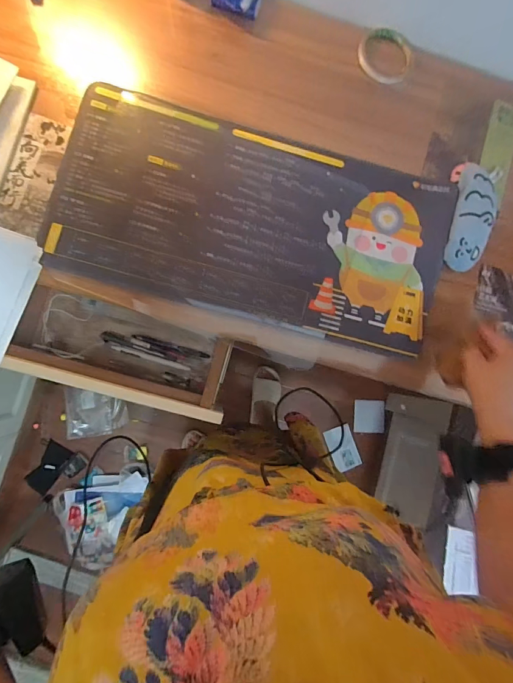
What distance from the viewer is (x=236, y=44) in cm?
54.9

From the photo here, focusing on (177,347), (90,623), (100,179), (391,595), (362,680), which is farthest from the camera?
(177,347)

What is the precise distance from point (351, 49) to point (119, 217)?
1.493 feet

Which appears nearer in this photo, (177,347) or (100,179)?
(100,179)

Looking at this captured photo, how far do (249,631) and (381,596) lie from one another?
0.08 m

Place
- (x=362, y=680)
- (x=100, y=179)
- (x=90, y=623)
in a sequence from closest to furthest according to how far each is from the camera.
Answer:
1. (x=362, y=680)
2. (x=90, y=623)
3. (x=100, y=179)

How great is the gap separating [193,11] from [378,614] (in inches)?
30.39

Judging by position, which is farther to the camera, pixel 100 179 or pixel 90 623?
pixel 100 179

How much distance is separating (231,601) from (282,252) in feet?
1.42

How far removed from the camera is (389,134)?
0.56 m

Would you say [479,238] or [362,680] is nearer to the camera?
[362,680]

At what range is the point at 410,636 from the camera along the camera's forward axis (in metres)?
0.18

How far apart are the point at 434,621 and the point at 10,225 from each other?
628mm

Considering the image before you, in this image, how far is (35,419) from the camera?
3.988ft

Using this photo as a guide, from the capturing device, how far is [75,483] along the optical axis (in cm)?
117.1

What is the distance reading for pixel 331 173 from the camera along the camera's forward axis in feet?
1.78

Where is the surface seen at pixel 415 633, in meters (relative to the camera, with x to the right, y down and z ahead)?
(0.084, 0.155, 0.186)

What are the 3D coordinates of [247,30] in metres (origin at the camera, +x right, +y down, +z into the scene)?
(-0.014, -0.491, 0.552)

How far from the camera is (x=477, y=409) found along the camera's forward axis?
40.3 centimetres

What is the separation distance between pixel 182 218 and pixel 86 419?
3.076 feet

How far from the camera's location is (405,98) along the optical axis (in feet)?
1.84

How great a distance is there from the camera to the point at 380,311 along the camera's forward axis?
53.8 cm

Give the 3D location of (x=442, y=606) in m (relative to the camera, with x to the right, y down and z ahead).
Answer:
(0.111, 0.159, 0.210)
